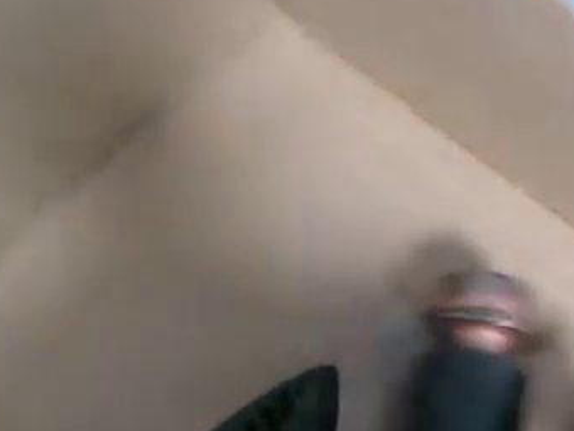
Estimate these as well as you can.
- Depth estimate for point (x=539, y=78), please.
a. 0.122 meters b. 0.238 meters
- a. 0.122 meters
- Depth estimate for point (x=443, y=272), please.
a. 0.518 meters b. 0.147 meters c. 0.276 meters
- b. 0.147 meters
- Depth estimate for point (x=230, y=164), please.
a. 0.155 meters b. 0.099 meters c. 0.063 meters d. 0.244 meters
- a. 0.155 meters
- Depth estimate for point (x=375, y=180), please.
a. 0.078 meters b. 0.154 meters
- b. 0.154 meters
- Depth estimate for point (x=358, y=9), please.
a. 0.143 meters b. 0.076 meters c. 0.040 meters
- a. 0.143 meters
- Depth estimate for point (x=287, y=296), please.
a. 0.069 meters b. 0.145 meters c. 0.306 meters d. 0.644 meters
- b. 0.145 meters
